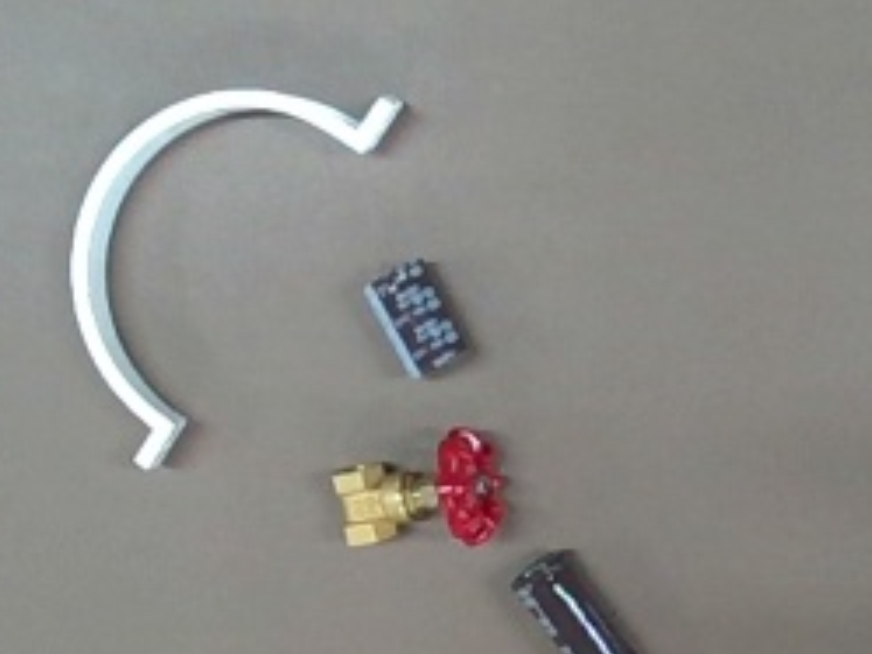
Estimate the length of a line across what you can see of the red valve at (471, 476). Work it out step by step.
Real size ~ 4.9 cm
Endpoints: (471, 431), (471, 543)
Size in pixels = 543 - 431 = 112 px
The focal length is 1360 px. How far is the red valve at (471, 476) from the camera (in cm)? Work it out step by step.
Depth = focal length * real size / size in pixels = 1360 * 4.9 / 112 = 59.5 cm
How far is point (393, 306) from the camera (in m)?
0.59
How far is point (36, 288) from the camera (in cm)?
62.6
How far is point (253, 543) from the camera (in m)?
0.64
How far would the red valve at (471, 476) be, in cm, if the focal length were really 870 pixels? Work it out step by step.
Depth = focal length * real size / size in pixels = 870 * 4.9 / 112 = 38.1 cm
